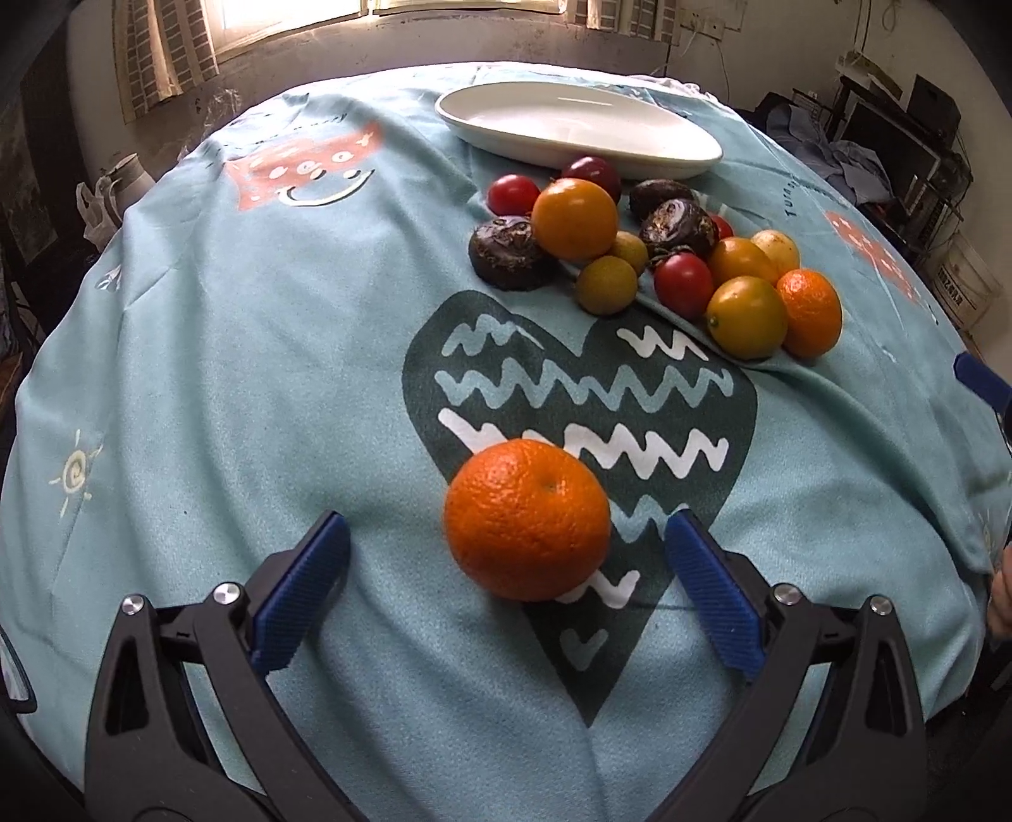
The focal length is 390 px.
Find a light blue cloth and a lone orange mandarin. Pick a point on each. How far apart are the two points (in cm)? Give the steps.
Light blue cloth: pixel (253, 379), depth ≈ 13.2 cm
Lone orange mandarin: pixel (527, 520), depth ≈ 8.5 cm
Offset in the image plane ≈ 11.1 cm
Depth offset = 13.2 - 8.5 = 4.7 cm
Distance = √(offset in the image plane² + depth offset²) = √(11.1² + 4.7²) = 12.1 cm
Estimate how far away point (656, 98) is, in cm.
37.6
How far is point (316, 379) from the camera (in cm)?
13.5
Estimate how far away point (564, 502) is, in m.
0.09
